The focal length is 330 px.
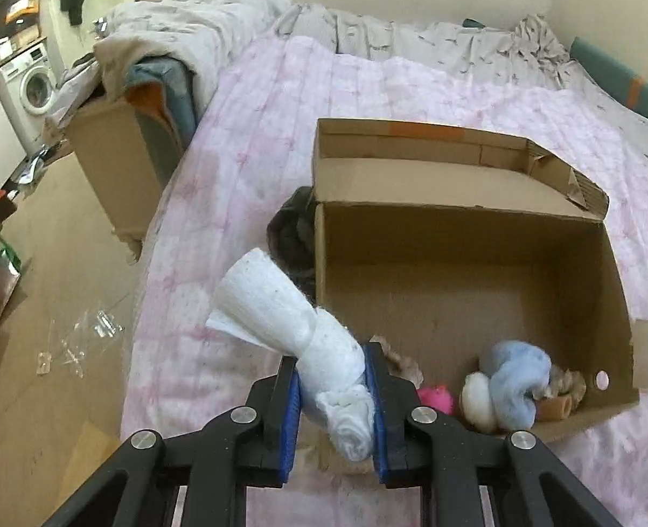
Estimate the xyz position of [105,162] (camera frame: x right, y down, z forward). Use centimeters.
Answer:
(-57.6, -26.5, 70.9)

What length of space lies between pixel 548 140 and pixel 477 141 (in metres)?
0.36

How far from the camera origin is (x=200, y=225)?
0.38m

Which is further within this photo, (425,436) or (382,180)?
(382,180)

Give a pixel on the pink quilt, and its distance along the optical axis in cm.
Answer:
(239, 155), 45.1 cm

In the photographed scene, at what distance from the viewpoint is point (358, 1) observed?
1.19m

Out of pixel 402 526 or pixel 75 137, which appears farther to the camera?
pixel 75 137

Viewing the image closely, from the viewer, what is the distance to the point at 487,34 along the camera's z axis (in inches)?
42.12

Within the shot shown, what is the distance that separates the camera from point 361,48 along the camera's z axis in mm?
807

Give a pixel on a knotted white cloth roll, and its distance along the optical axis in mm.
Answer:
(304, 334), 100 mm

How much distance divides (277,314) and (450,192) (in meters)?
0.22

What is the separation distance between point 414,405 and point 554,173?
1.267 feet

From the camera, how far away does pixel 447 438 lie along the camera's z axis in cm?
6.5

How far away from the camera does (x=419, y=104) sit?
0.60 meters

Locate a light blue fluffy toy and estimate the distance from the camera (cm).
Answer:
(520, 378), 21.3 cm

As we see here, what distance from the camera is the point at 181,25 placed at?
1.531ft

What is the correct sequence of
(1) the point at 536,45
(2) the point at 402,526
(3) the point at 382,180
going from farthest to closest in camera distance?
1. (1) the point at 536,45
2. (3) the point at 382,180
3. (2) the point at 402,526

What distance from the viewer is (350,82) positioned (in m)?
0.70

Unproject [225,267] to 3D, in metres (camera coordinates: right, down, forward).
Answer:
(-0.106, 0.004, 0.348)

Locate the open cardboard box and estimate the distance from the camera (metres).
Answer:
(471, 242), 0.290 metres

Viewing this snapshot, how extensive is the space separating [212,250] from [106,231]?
111.9 centimetres
